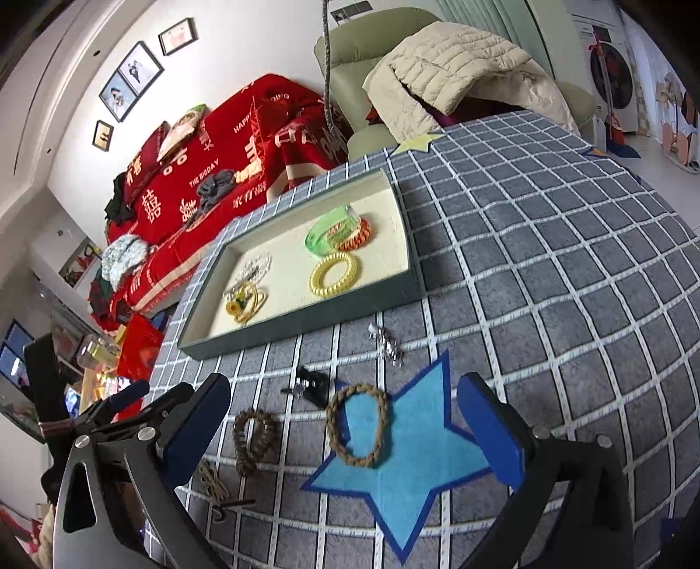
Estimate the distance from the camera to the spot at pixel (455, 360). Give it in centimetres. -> ~16.6 cm
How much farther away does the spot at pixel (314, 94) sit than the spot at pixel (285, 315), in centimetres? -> ~103.3 cm
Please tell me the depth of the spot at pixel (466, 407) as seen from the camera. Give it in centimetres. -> ~9.8 cm
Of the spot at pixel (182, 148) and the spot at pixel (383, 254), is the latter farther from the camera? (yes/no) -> No
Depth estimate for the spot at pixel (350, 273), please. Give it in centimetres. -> ~25.9 cm
